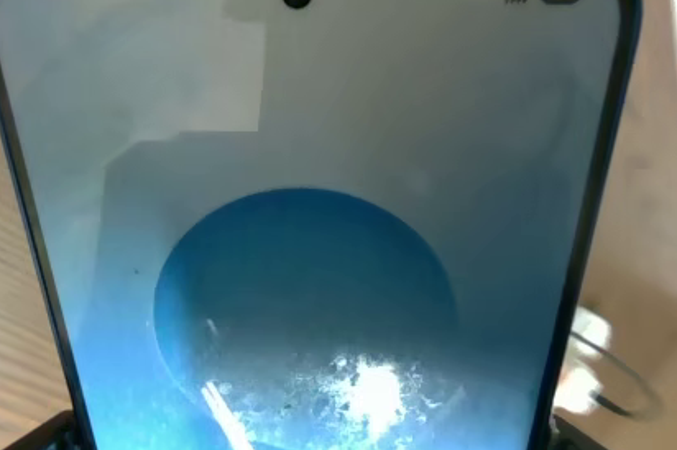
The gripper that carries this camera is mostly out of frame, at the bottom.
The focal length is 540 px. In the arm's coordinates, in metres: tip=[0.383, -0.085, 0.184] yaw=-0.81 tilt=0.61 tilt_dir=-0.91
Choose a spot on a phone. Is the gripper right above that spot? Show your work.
Phone: at (308, 132)
Where the gripper would land: (309, 444)
Offset right in the image ~ -0.002 m
Offset up in the image ~ 0.057 m
Image right, in the arm's axes = (cos(yaw), sin(yaw)) = (cos(-0.81), sin(-0.81)) = (0.689, -0.724)
Image up, in the arm's axes = (-sin(yaw), cos(yaw)) = (0.724, 0.689)
Move = offset right * image right + offset up * image up = -0.002 * (0.689, -0.724) + 0.057 * (0.724, 0.689) = (0.040, 0.041) m
Goal = tip + move = (0.383, -0.085) + (0.040, 0.041) = (0.423, -0.044) m
Length of the move = sqrt(0.040**2 + 0.041**2) = 0.057 m
Lined up (within 0.02 m)? 0.057 >= 0.02, so no
